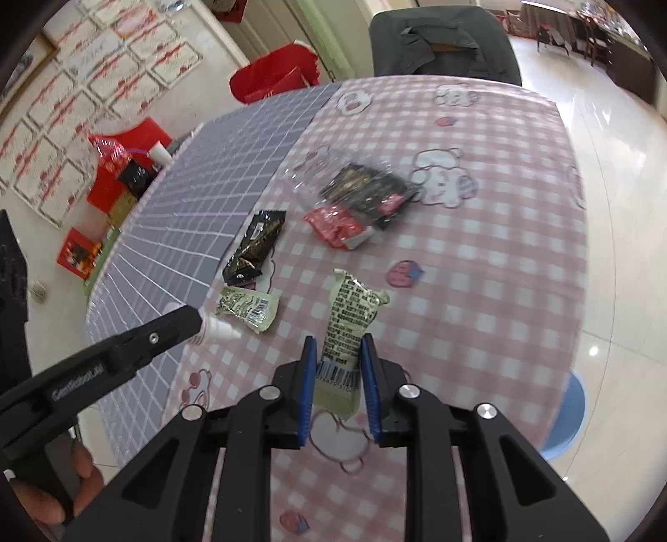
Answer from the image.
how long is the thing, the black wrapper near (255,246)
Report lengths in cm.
About 8.9 cm.
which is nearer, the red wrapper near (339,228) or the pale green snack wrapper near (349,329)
The pale green snack wrapper.
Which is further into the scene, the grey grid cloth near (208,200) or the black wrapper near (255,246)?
The grey grid cloth.
